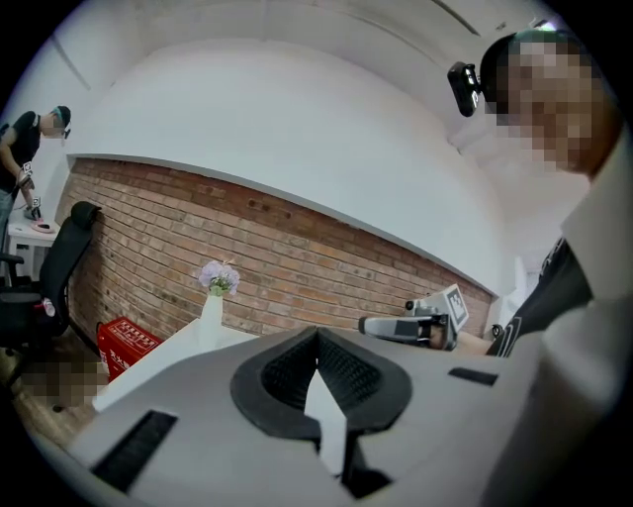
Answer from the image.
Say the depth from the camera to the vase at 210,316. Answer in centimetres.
42.5
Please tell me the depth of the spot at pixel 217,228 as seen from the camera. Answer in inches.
25.9
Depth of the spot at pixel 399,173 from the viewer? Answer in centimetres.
75.9
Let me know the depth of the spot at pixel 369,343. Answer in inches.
3.1
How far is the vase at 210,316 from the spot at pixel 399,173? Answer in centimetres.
114.3
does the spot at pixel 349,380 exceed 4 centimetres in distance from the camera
Yes.
